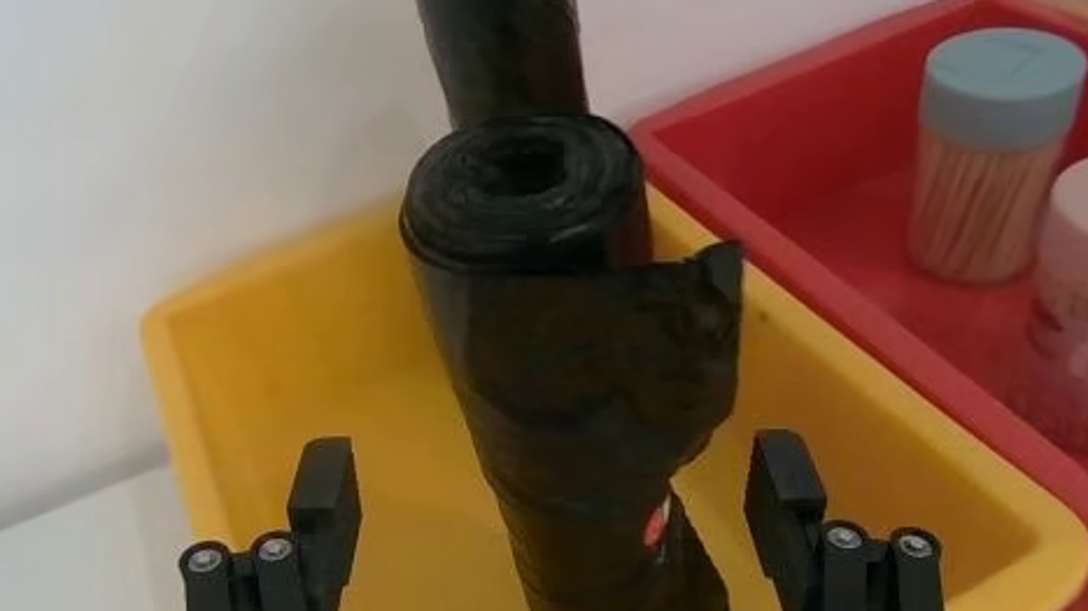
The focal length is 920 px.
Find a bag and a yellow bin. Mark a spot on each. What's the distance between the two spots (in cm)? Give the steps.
Bag: pixel (564, 381), depth ≈ 15.9 cm
Yellow bin: pixel (250, 355), depth ≈ 34.5 cm
Difference across the image ≈ 11.1 cm
Depth difference = 34.5 − 15.9 = 18.6 cm
Straight-line distance = √(difference across the image² + depth difference²) = √(11.1² + 18.6²) = 21.7 cm
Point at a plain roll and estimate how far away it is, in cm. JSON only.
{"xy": [504, 31], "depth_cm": 24.0}
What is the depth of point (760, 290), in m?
0.273
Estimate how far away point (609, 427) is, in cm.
16.6
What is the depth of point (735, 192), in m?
0.390
